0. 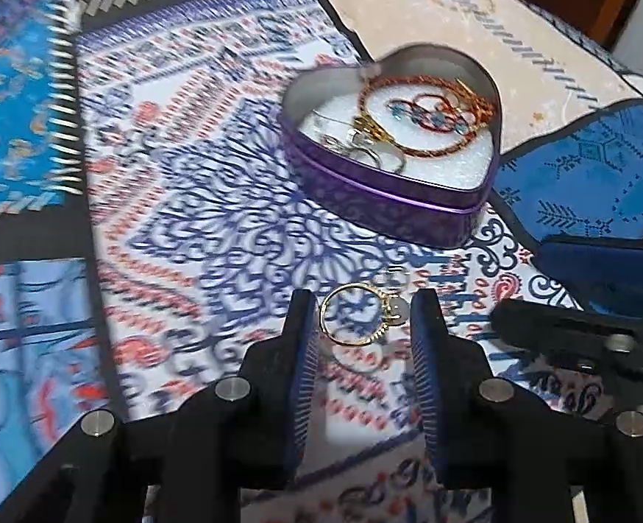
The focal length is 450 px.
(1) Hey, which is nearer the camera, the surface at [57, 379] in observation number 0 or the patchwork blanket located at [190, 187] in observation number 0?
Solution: surface at [57, 379] in observation number 0
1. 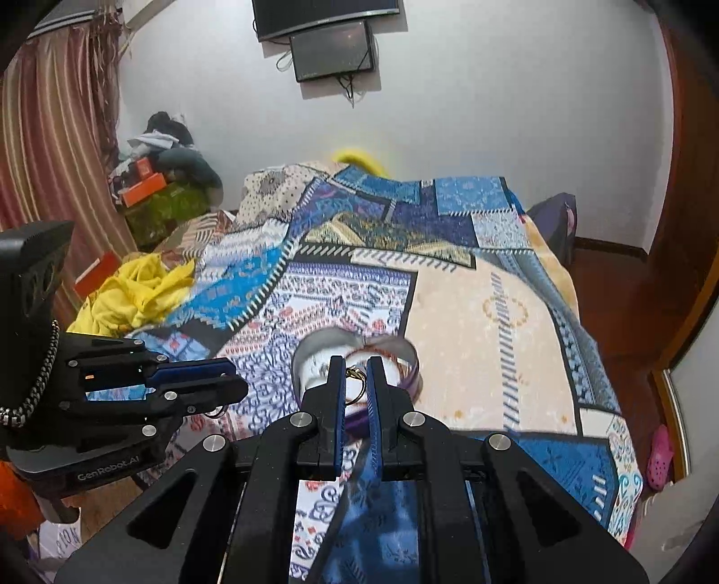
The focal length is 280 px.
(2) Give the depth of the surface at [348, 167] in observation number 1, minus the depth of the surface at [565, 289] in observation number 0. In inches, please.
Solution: 27.6
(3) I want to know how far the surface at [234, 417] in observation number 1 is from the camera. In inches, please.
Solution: 8.0
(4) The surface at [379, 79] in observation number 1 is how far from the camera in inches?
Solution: 41.4
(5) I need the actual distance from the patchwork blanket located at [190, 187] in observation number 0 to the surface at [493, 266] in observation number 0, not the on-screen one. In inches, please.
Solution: 5.3
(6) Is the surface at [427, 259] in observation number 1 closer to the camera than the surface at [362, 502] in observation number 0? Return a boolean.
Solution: False
